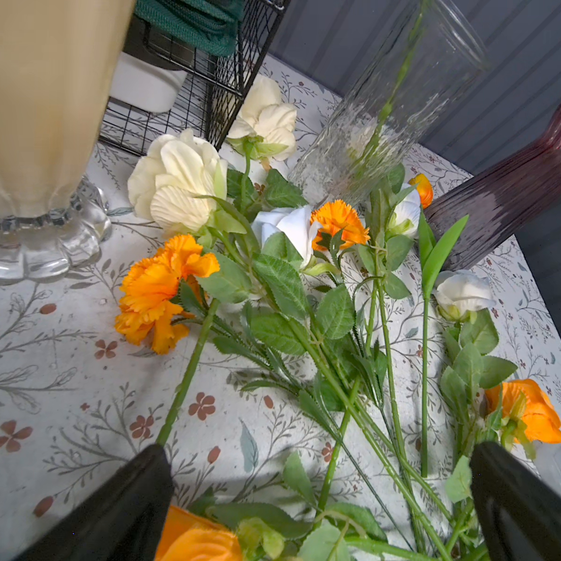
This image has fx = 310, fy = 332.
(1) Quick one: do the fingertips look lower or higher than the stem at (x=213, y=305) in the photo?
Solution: lower
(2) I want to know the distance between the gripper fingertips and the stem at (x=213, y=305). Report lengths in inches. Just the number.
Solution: 5.7
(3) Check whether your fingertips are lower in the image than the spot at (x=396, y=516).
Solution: no
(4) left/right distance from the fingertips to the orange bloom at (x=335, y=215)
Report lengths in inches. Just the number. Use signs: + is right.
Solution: +0.7
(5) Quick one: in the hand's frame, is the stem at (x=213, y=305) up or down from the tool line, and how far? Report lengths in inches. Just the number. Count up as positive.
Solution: -0.9
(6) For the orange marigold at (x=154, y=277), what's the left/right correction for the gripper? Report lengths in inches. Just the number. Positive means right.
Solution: -3.7
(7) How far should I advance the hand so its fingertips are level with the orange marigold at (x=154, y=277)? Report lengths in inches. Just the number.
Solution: 4.0
